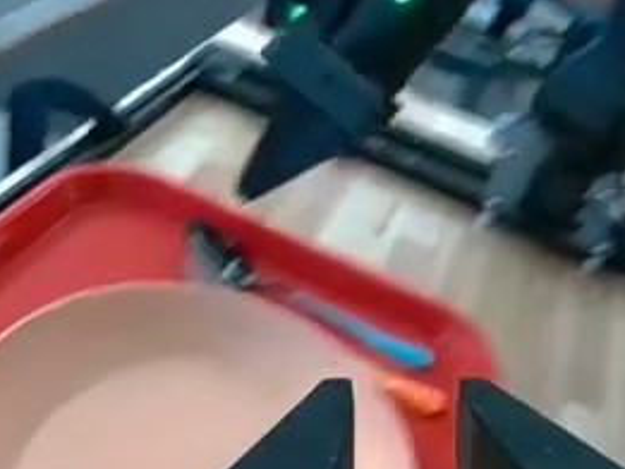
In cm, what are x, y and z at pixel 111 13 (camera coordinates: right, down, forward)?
(-72.9, -80.2, 289.8)

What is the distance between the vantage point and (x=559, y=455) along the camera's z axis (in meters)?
0.079

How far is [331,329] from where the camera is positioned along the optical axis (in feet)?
1.869

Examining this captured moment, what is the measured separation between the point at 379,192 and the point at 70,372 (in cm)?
36.7

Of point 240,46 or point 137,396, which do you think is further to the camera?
point 240,46

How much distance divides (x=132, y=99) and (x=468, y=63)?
2.076 metres

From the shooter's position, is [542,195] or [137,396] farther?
[542,195]

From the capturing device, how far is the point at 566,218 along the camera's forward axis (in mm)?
720

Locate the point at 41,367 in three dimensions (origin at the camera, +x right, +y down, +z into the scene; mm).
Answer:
(-156, 77, 448)

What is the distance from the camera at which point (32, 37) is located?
2.607m

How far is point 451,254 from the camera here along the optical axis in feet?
2.246

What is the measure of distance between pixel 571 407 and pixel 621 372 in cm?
7.8

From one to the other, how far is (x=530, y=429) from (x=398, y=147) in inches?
27.97

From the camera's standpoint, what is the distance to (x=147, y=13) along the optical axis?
2973mm

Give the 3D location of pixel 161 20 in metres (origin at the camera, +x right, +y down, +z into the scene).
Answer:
(-0.556, -0.790, 2.944)

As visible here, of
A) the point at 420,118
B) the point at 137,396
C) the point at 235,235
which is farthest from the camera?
the point at 420,118

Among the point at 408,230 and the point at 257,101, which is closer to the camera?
the point at 408,230

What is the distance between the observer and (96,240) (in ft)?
1.891

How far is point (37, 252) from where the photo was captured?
0.550 meters

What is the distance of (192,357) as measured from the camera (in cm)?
50.0

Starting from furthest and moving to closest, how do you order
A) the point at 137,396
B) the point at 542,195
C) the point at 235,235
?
the point at 542,195 → the point at 235,235 → the point at 137,396

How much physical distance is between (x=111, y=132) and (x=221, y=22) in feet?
8.196

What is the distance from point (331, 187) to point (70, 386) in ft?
1.103
